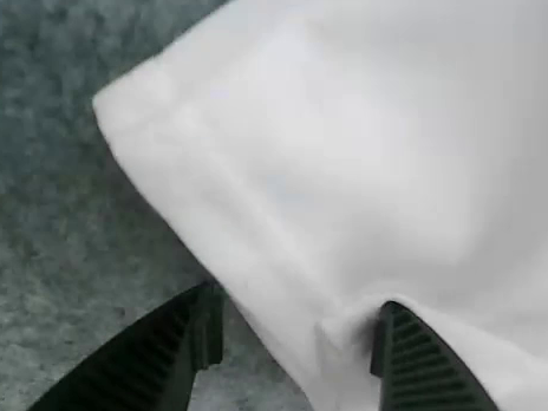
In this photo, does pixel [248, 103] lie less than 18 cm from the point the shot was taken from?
Yes
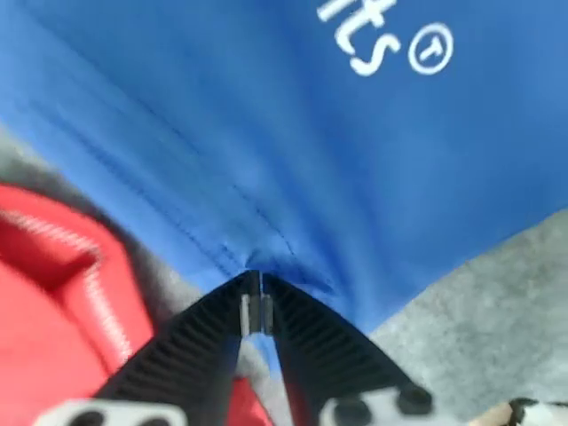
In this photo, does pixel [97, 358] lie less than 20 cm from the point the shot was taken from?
Yes
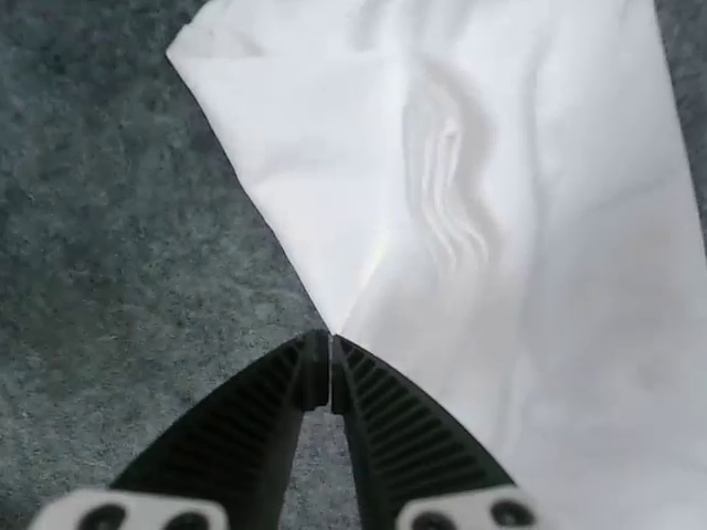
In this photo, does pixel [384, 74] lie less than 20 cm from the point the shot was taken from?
Yes
